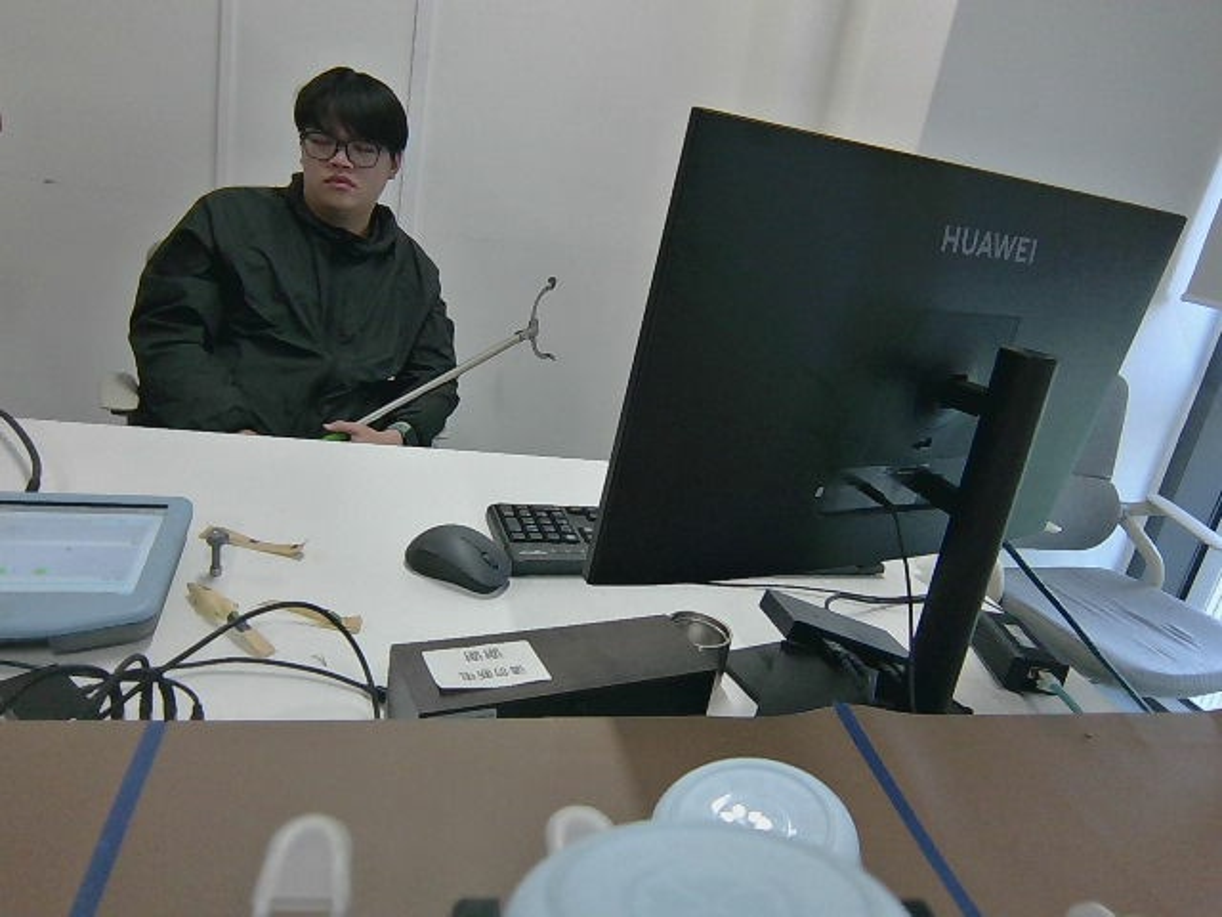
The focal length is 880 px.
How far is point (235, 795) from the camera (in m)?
0.421
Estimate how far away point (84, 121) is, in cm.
198.1
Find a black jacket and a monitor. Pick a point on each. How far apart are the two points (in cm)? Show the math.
Black jacket: at (281, 323), depth ≈ 152.4 cm
Monitor: at (842, 281), depth ≈ 58.0 cm
Gap across the image ≈ 73.2 cm
Depth gap = 152.4 - 58.0 = 94.4 cm
Straight-line distance = sqrt(gap across the image^2 + depth gap^2) = sqrt(73.2^2 + 94.4^2) = 119.5 cm
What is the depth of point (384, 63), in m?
2.083
